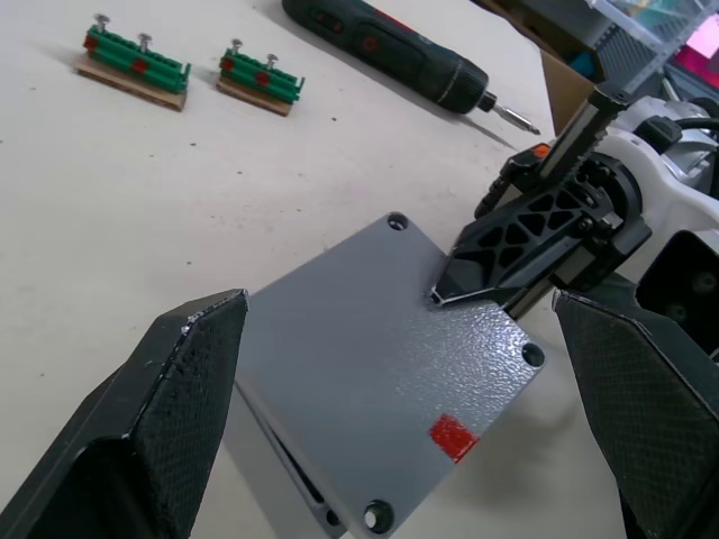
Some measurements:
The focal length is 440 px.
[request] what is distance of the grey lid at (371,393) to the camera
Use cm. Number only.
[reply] 12
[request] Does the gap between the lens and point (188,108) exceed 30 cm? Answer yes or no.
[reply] No
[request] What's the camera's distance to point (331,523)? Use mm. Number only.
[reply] 120
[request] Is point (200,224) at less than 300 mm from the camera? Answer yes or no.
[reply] Yes
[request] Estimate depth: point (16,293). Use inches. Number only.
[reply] 6
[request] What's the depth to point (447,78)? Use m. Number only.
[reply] 0.34
